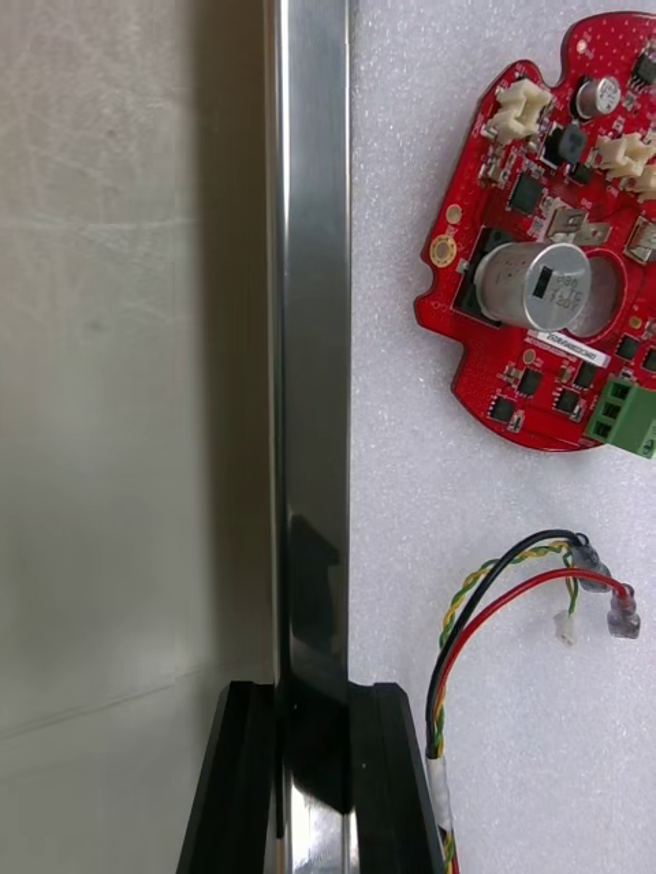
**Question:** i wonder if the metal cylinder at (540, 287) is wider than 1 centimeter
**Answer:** yep

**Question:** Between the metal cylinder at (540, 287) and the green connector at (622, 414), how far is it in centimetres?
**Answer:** ~5.5 centimeters

